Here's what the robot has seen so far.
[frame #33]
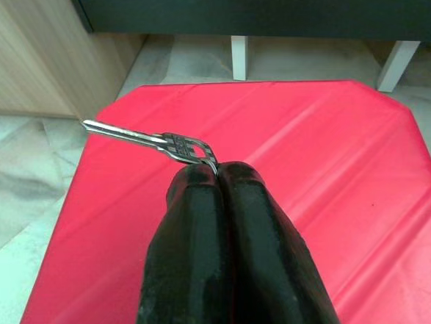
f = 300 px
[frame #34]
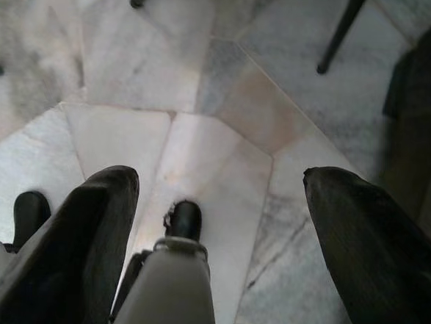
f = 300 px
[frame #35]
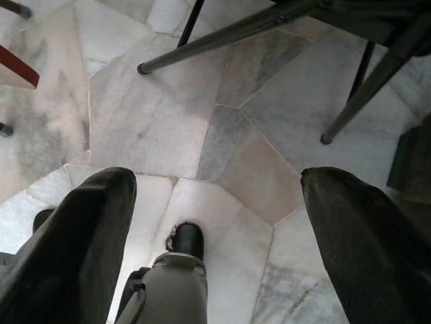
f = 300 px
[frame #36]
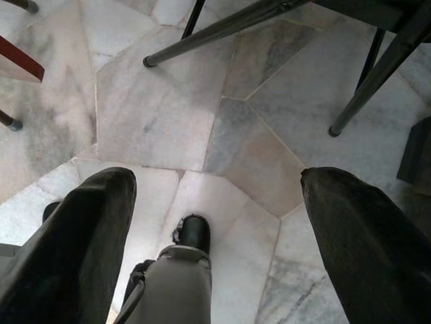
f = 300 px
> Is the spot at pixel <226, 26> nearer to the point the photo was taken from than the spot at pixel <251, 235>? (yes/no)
yes
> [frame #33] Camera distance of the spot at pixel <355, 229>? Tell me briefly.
Close to 7.0 in.
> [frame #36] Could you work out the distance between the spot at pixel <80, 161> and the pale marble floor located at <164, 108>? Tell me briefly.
Approximately 8.7 in.
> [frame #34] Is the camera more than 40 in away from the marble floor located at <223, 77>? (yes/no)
no
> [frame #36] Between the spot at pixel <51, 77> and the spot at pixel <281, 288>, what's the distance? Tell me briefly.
roughly 27.6 in
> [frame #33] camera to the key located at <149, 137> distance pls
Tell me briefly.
Looks like 4.5 in.
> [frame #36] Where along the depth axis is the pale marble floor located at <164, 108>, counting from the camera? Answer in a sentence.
It's about 26.2 in away.
